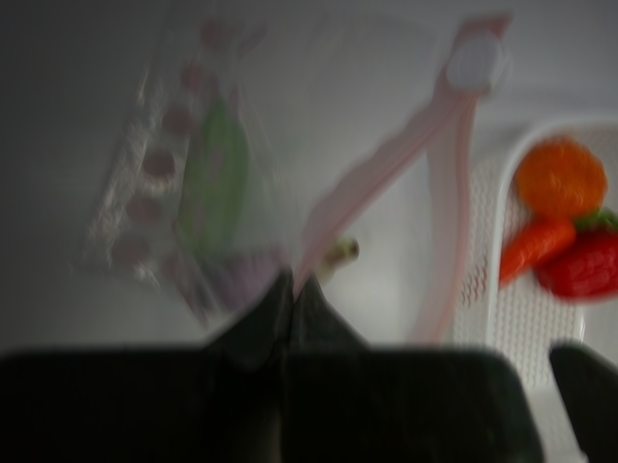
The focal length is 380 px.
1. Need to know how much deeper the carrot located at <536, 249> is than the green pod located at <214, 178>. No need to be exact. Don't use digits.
Sixty-one millimetres.
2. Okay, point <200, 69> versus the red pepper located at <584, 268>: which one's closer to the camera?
Point <200, 69>.
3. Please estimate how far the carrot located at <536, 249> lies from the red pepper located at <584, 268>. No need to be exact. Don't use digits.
Fifty millimetres.
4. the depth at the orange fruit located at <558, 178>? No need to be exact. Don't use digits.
Three hundred fifty-six millimetres.
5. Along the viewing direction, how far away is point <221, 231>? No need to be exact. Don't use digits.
Three hundred forty-three millimetres.
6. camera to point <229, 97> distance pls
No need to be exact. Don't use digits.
Three hundred twenty-nine millimetres.
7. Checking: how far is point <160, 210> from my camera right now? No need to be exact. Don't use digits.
Three hundred twenty-nine millimetres.
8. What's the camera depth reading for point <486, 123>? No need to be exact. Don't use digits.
Three hundred ninety-seven millimetres.
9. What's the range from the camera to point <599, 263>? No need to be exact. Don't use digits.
Three hundred eighty-three millimetres.
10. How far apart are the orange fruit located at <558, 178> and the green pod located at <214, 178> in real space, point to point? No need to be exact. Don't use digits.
Three hundred twenty-two millimetres.
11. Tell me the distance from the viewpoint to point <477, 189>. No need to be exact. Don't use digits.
Three hundred fifty-nine millimetres.
